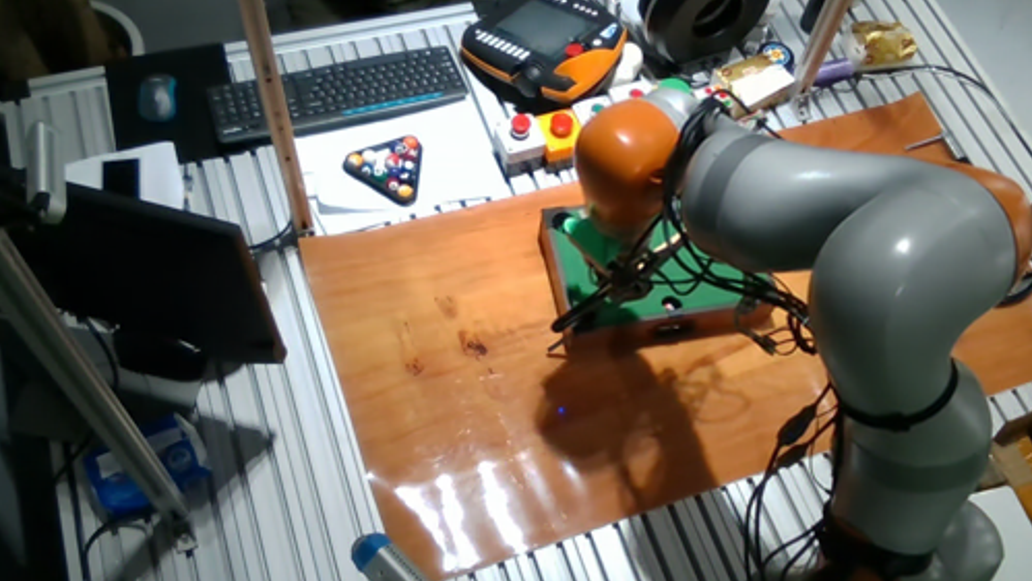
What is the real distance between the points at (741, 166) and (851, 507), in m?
0.354
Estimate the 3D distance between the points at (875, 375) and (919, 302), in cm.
7.4
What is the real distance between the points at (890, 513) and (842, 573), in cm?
8.9
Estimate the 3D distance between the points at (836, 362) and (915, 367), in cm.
6.3
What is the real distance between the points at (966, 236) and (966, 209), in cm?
2.4
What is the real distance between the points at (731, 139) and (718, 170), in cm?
4.4
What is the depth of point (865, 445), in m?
0.886
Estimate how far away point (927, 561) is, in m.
0.912
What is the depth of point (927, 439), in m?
0.839
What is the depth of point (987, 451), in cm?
88.2
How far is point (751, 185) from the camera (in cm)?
88.7
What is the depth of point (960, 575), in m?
0.958
